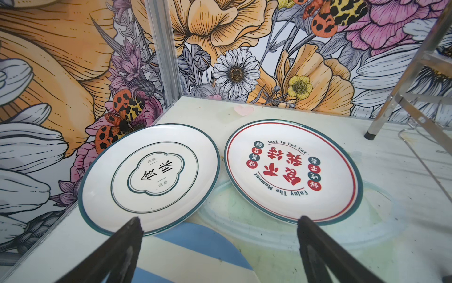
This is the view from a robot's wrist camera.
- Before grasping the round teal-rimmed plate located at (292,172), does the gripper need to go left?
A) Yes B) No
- B
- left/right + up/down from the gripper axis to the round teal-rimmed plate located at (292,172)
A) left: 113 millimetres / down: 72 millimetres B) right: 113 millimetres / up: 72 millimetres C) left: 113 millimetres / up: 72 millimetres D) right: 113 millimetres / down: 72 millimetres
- D
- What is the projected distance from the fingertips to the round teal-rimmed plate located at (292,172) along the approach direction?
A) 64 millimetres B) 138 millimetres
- B
